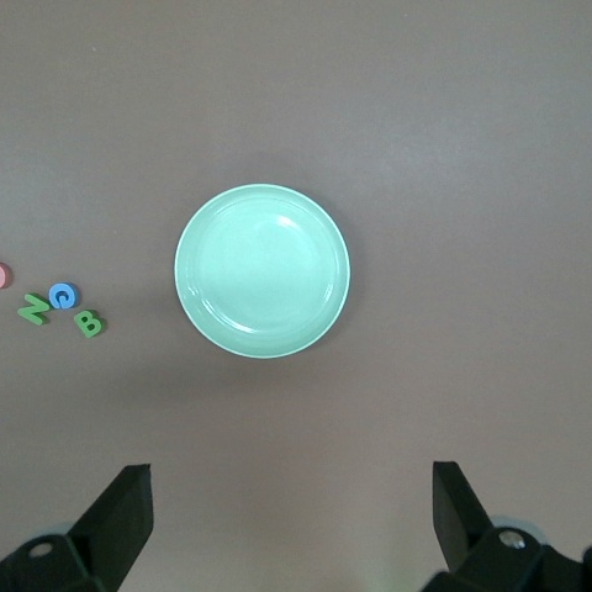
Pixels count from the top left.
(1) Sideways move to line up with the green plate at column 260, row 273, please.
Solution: 59 mm to the left
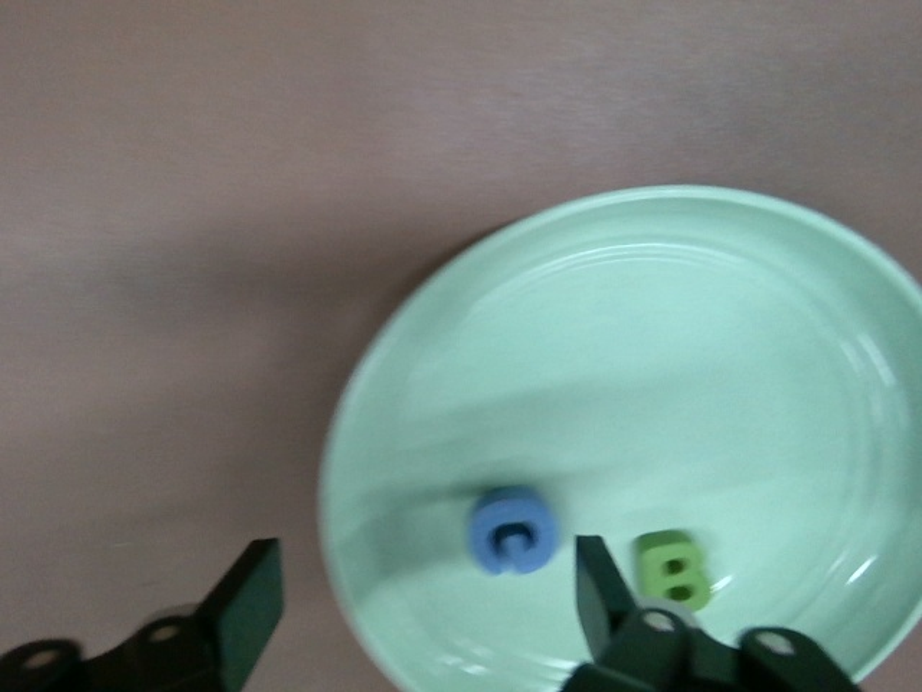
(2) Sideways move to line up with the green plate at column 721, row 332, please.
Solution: 93 mm to the right
